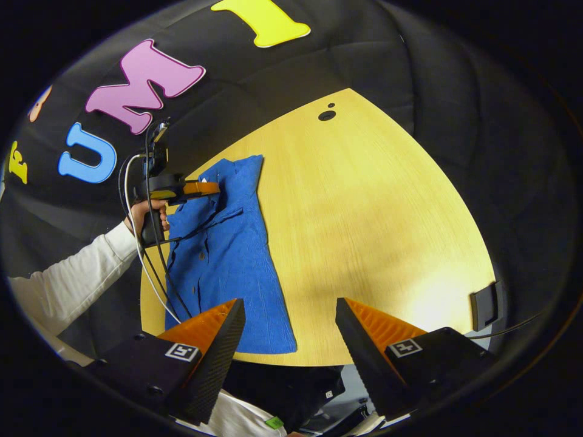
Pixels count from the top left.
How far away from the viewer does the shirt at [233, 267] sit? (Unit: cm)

39.7 cm.

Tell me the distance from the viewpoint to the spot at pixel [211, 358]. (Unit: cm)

6.2 cm.

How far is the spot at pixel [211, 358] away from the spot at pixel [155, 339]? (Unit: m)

0.031 m.

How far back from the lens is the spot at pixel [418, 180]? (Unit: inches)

11.1 in.

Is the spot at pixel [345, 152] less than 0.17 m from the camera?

No.

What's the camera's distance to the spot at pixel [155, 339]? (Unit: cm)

6.0 cm.

